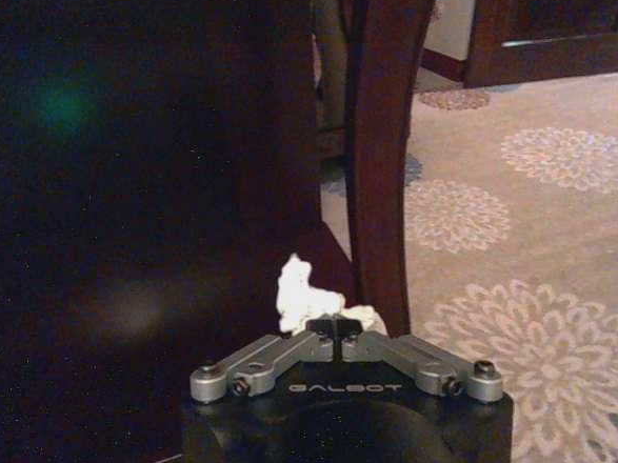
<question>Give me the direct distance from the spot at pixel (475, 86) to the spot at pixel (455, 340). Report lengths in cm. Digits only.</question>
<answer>144.0</answer>
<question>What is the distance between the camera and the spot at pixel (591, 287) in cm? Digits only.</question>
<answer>83.9</answer>
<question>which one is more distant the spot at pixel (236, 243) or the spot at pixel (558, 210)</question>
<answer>spot at pixel (558, 210)</answer>
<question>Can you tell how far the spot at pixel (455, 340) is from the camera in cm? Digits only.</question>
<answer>75.7</answer>
